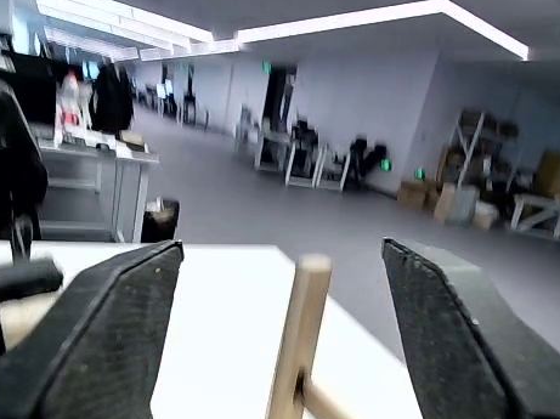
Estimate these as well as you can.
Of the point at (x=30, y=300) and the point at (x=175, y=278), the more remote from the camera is the point at (x=30, y=300).
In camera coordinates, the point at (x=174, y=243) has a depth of 4 inches.
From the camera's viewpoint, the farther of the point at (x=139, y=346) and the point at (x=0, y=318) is the point at (x=0, y=318).
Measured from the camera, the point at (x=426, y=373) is 3 inches away.
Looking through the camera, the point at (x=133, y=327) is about 3 inches away.
